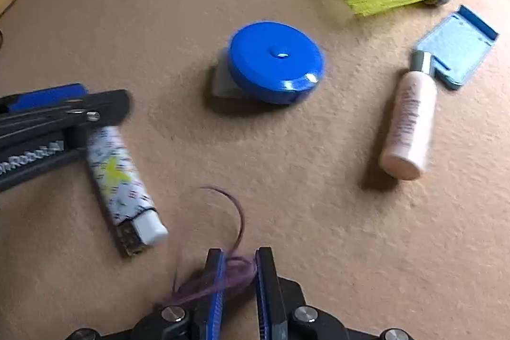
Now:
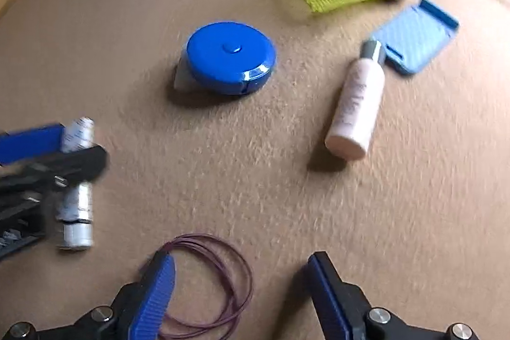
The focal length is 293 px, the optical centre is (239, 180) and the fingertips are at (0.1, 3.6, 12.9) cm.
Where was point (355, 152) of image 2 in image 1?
[411, 173]
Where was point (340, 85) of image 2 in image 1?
[390, 98]
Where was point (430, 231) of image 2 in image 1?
[474, 251]
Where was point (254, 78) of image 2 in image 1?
[304, 88]
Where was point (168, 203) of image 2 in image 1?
[212, 222]
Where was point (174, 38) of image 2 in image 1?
[209, 38]
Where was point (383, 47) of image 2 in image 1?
[432, 58]
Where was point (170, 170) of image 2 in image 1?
[213, 186]
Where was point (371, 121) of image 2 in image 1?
[425, 140]
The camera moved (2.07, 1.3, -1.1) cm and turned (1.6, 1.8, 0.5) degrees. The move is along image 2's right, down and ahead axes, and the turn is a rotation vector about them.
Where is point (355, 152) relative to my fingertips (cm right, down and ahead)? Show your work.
Same point in image 1: (411, 173)
Lens distortion: too large to triangulate
Estimated depth ≈ 13.4 cm
Right of the camera ≈ 5.6 cm
Down from the camera ≈ -1.4 cm
Offset = (right, down, depth) - fingertips = (5.6, -1.4, 13.4) - (0.1, 3.6, 12.9) = (5.5, -5.0, 0.5) cm
Is that point where the fingertips would close? no
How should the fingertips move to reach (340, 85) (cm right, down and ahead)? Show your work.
Same point in image 1: (390, 98)
Lens distortion: too large to triangulate
Estimated depth ≈ 16.2 cm
Right of the camera ≈ 6.1 cm
Down from the camera ≈ -5.7 cm
Offset = (right, down, depth) - fingertips = (6.1, -5.7, 16.2) - (0.1, 3.6, 12.9) = (6.0, -9.3, 3.3) cm
Is that point where the fingertips would close? no
